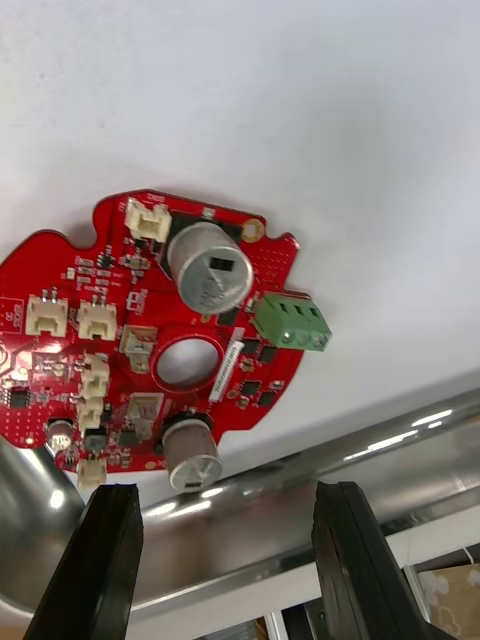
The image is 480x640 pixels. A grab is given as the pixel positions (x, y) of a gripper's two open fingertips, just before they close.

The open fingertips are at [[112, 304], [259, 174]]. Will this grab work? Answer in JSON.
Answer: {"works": true}

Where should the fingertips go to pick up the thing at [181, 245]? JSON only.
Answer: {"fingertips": [[120, 294], [258, 194]]}

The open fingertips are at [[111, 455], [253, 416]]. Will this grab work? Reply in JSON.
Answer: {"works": true}

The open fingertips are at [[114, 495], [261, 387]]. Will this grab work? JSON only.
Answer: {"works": true}

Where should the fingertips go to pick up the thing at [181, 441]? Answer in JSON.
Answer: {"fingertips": [[126, 464], [243, 420]]}

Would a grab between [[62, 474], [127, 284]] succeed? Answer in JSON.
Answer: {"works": false, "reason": "blocked"}

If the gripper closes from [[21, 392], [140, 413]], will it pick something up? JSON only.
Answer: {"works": true}

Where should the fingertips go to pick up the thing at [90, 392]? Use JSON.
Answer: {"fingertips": [[31, 389], [144, 390]]}

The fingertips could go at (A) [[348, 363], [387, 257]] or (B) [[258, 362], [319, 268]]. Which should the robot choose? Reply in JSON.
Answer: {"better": "B", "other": "misses"}

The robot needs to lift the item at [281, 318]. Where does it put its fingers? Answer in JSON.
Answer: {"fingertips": [[273, 362], [302, 261]]}

